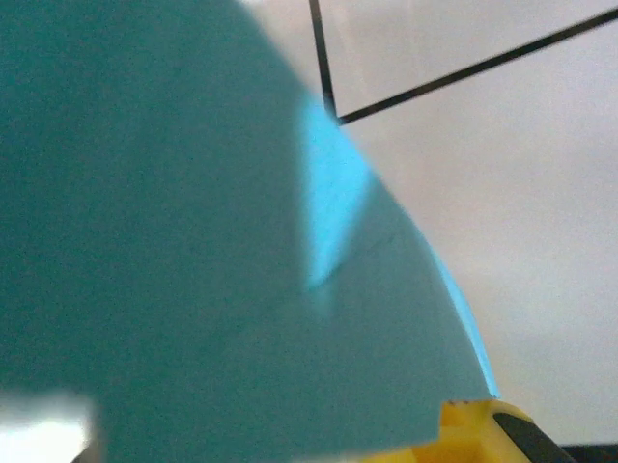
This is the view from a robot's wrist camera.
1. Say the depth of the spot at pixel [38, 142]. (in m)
0.146
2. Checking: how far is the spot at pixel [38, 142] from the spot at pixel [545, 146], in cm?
17.3
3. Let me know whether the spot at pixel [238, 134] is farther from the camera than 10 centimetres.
Yes
